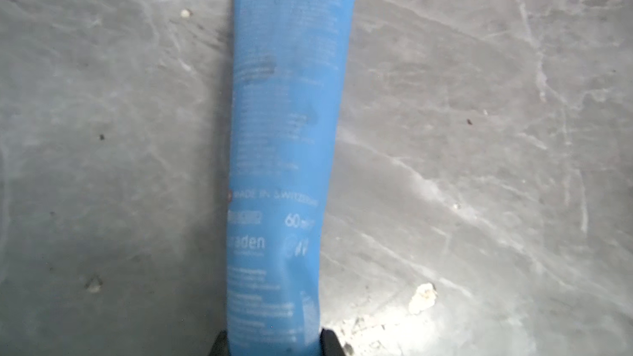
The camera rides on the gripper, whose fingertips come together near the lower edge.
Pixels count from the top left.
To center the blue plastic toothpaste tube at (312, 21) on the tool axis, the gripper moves 0.4 inches to the right and 3.5 inches up.
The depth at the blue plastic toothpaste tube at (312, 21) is 3.7 inches.
